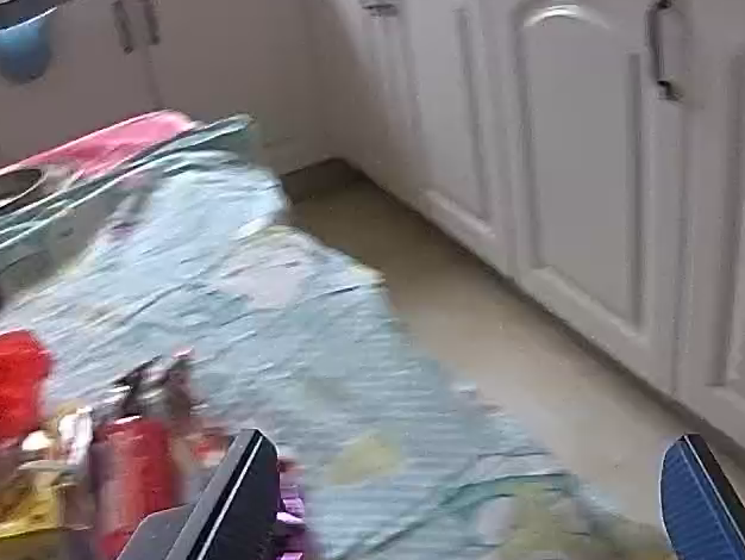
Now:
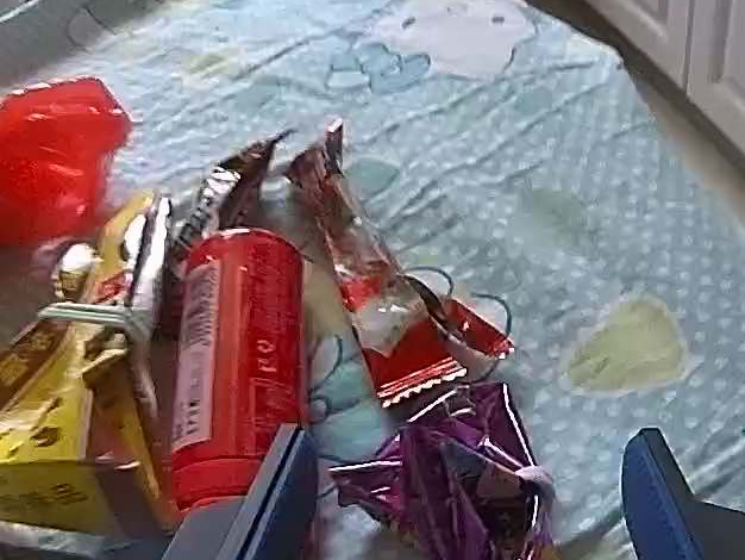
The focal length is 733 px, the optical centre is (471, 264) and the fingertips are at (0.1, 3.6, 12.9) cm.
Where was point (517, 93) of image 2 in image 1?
[304, 315]
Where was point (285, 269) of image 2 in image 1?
[159, 439]
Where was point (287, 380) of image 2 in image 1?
[168, 495]
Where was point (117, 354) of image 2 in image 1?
[70, 484]
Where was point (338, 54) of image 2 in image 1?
[187, 301]
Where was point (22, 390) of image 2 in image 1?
[15, 508]
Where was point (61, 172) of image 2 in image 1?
[10, 394]
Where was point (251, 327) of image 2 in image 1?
[142, 469]
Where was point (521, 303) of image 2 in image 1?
[303, 443]
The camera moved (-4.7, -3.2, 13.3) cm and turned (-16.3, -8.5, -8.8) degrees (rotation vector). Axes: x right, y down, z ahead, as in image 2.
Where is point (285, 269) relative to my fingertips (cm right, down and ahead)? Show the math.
Same point in image 1: (159, 439)
Lens distortion: too large to triangulate
Depth ≈ 19.9 cm
Right of the camera ≈ -5.2 cm
Down from the camera ≈ 0.1 cm
From the fingertips = (right, down, depth) - fingertips = (-5.2, 0.1, 19.9) - (0.1, 3.6, 12.9) = (-5.3, -3.5, 7.0) cm
Is that point where the fingertips would close? no
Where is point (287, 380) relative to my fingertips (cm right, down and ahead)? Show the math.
Same point in image 1: (168, 495)
Lens distortion: too large to triangulate
Depth ≈ 17.4 cm
Right of the camera = (x - centre x) · depth / focal length = (287 - 471) · 17.4 / 733 = -4.4 cm
Down from the camera = (y - centre y) · depth / focal length = (380 - 264) · 17.4 / 733 = 2.8 cm
From the fingertips = (right, down, depth) - fingertips = (-4.4, 2.8, 17.4) - (0.1, 3.6, 12.9) = (-4.5, -0.8, 4.5) cm
Is that point where the fingertips would close? no
